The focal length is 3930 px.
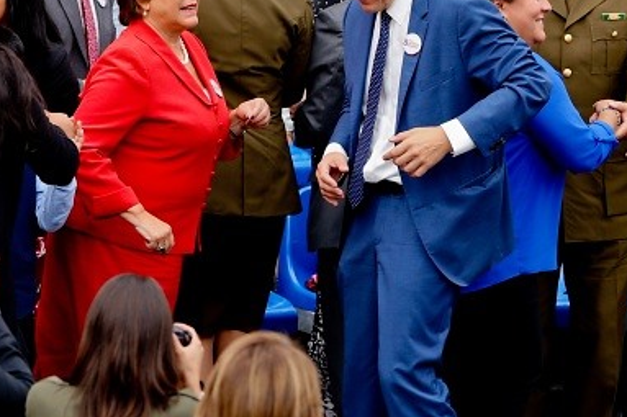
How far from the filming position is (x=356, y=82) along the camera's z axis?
12544 mm

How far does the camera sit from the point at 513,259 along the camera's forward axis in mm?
12739

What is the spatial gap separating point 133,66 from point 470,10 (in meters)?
1.13

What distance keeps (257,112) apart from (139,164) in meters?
0.77

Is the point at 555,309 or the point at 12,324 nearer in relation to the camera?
the point at 12,324

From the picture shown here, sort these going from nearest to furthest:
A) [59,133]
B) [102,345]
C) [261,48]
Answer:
[102,345] → [59,133] → [261,48]

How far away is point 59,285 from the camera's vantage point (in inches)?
507

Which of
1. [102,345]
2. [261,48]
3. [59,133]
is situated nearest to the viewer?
[102,345]

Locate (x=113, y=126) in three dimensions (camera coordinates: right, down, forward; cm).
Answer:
(-63, -26, 1243)

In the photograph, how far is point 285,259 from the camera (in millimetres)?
15815

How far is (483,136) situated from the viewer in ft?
38.8

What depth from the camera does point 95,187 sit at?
40.2 ft

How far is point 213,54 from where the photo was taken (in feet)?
45.9

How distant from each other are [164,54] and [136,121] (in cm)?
26

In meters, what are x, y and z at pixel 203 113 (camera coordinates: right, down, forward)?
(-0.36, -0.31, 12.78)

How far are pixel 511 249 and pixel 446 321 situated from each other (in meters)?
0.34

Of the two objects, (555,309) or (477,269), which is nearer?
(477,269)

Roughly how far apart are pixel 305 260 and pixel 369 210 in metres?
3.53

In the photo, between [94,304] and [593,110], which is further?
[593,110]

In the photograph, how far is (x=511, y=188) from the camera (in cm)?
1308

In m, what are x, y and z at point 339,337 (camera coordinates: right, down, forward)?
(0.09, 0.43, 13.04)

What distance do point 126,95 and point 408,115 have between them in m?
0.91

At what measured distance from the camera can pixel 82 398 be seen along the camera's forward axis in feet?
31.6
